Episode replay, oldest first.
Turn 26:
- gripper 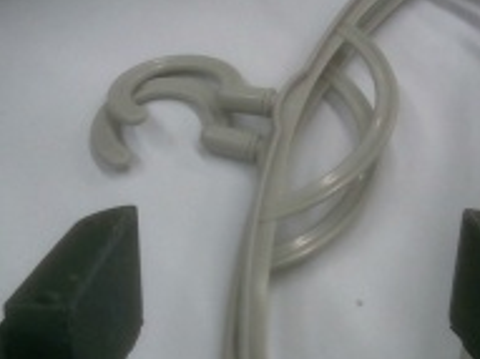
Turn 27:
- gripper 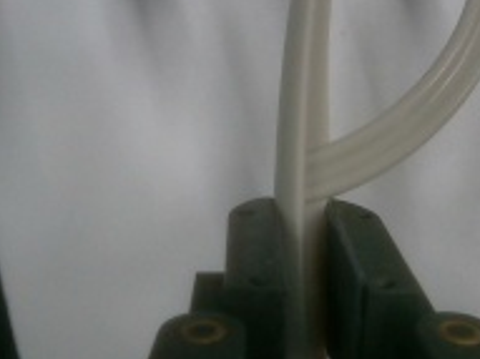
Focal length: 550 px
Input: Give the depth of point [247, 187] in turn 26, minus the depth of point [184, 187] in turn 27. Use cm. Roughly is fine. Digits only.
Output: 10
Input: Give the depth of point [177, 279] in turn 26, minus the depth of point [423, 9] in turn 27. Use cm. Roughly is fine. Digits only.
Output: 6
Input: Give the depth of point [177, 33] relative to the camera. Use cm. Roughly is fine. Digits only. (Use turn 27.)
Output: 15
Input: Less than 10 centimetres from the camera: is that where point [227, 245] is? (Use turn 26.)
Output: no
